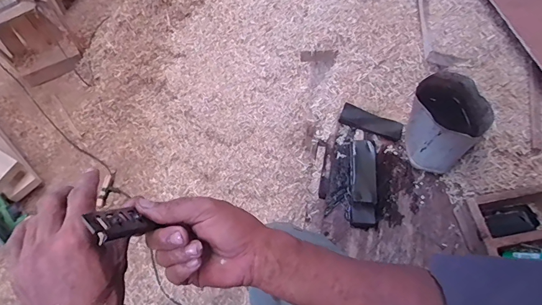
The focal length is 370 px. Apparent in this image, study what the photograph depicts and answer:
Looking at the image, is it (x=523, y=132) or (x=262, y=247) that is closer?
(x=262, y=247)

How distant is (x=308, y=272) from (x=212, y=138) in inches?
46.46

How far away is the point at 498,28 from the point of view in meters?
0.964

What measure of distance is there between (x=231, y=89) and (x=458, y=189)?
35.89 inches

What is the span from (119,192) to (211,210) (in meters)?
1.431

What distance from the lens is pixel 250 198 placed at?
1486 mm

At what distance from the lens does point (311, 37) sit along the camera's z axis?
42.07 inches

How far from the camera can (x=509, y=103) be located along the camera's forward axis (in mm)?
861

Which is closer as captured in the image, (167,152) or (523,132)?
(523,132)

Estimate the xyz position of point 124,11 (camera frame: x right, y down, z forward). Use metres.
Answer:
(-0.664, -0.638, 1.671)

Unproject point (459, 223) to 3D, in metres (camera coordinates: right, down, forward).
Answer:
(0.402, 0.151, 0.787)

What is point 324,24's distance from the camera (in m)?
1.047

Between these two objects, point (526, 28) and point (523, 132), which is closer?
point (523, 132)

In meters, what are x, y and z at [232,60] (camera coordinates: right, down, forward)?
(-0.157, -0.372, 1.485)

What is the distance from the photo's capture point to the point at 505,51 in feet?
3.056

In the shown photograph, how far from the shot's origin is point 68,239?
1.024 ft

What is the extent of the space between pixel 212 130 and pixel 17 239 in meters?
1.165

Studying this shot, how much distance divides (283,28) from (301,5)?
0.096m

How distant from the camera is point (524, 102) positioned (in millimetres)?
861

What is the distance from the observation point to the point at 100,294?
0.312 meters

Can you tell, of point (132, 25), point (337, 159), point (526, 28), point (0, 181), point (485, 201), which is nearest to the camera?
point (485, 201)

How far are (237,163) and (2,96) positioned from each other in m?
1.273

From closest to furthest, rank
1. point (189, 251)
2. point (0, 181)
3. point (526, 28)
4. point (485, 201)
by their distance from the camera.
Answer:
point (189, 251), point (485, 201), point (526, 28), point (0, 181)
